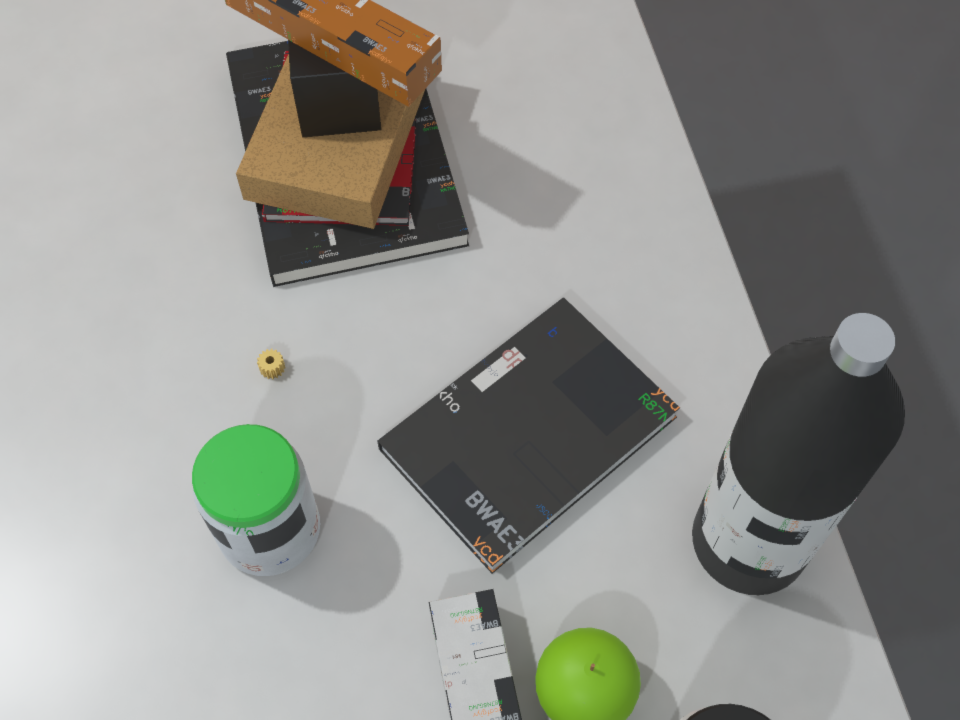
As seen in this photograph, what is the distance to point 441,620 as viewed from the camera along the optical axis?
0.849 metres

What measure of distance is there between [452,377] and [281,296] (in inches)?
6.38

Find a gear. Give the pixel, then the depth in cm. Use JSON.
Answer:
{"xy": [271, 364], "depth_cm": 97.2}

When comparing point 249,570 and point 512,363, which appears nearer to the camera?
point 249,570

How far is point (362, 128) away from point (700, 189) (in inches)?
11.79

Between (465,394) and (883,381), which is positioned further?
(465,394)

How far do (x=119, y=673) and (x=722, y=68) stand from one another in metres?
1.577

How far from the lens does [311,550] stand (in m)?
0.907

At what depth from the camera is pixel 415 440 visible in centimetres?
93.6

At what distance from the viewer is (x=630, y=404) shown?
0.951 m

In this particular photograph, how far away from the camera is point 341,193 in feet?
3.225

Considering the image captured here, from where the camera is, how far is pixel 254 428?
83.7 centimetres

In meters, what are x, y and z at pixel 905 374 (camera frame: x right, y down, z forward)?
(0.635, 0.022, 1.820)

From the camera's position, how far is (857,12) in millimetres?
2159

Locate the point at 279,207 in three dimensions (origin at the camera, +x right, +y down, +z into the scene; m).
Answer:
(-0.168, -0.128, 1.021)

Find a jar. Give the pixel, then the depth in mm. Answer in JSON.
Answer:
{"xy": [256, 499], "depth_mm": 812}

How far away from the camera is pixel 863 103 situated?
2063 mm

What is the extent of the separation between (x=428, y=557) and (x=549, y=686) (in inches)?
5.80

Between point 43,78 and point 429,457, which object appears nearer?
point 429,457
